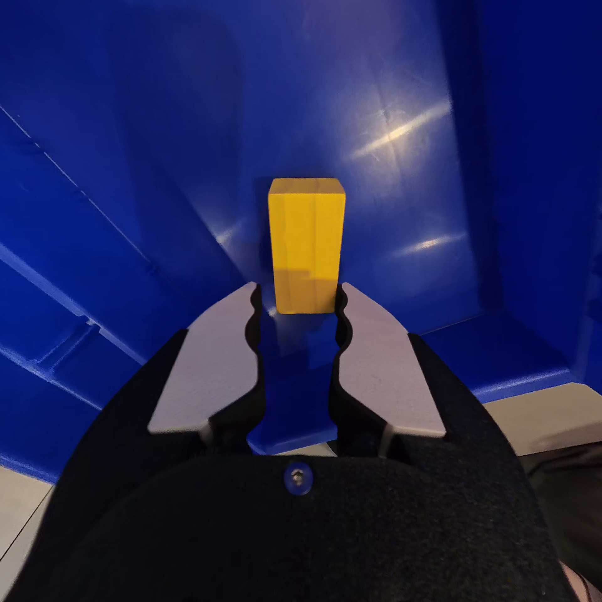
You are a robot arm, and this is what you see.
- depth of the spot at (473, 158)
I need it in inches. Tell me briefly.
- The range from the camera to the spot at (473, 158) is 4.7 inches.
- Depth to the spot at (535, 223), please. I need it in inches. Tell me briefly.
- From the viewpoint of this photo, the spot at (535, 223) is 4.4 inches away.
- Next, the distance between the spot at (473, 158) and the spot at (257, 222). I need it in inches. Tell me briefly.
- distance from the spot at (473, 158) to the spot at (257, 222) is roughly 4.3 inches
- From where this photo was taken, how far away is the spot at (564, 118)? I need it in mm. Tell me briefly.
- The camera is separated from the spot at (564, 118) by 82 millimeters.
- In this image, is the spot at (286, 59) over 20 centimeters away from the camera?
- Nope
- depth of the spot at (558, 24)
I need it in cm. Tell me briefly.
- The depth of the spot at (558, 24) is 7.2 centimeters.
